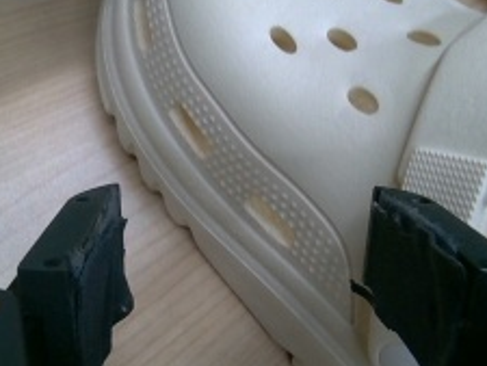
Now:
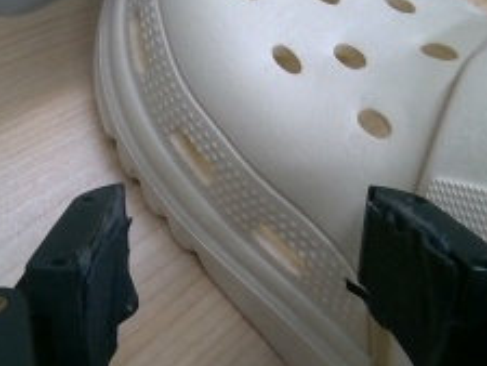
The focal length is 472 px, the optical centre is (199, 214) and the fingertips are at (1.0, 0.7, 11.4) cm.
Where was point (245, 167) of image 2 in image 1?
[241, 141]
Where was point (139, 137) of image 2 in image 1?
[139, 113]
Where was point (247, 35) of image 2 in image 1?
[247, 16]
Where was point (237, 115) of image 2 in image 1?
[234, 92]
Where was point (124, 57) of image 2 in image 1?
[127, 35]
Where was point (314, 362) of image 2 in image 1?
[299, 334]
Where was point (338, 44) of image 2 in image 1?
[331, 28]
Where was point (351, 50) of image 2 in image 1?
[344, 34]
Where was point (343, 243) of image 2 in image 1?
[334, 218]
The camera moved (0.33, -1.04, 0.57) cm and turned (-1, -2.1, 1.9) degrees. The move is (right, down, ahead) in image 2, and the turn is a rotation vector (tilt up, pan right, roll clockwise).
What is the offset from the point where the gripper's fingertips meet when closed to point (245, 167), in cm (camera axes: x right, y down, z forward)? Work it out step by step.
Match in image 1: (241, 141)
Lens distortion: small
Without the rotation = (241, 141) rotated by (1, 2.1, -1.9) degrees = (256, 131)
Shift in y = 131 − 167 = -36 px
Pixels from centre = 131 − 214 = -83 px
Depth = (focal length × move down − pixels from centre × move ahead) / shift = (472 × (-1.04) − (-83) × 0.57) / (-36) = (-490.88 − (-47.31)) / (-36) = -443.57 / (-36) = 12.3 cm
Right of the camera = (x − centre x) × depth / focal length = (245 − 199) × 12.3 / 472 = 1.2 cm
Down from the camera = (y − centre y) × depth / focal length = (167 − 214) × 12.3 / 472 = -1.2 cm
Offset = (right, down, depth) − fingertips = (1.2, -1.2, 12.3) − (1.0, 0.7, 11.4) = (0.2, -1.9, 0.9) cm
Would closing now pinch that exact spot? maybe
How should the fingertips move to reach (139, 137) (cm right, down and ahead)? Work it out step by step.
Match in image 1: (139, 113)
Lens distortion: small
Without the rotation = (139, 113) rotated by (1, 2.1, -1.9) degrees = (153, 107)
Shift in y = 107 − 137 = -30 px
Pixels from centre = 107 − 214 = -107 px
Depth = (focal length × move down − pixels from centre × move ahead) / shift = (472 × (-1.04) − (-107) × 0.57) / (-30) = (-490.88 − (-60.99)) / (-30) = -429.89 / (-30) = 14.3 cm
Right of the camera = (x − centre x) × depth / focal length = (139 − 199) × 14.3 / 472 = -1.8 cm
Down from the camera = (y − centre y) × depth / focal length = (137 − 214) × 14.3 / 472 = -2.3 cm
Offset = (right, down, depth) − fingertips = (-1.8, -2.3, 14.3) − (1.0, 0.7, 11.4) = (-2.8, -3.0, 2.9) cm
Would closing now pinch that exact spot? no
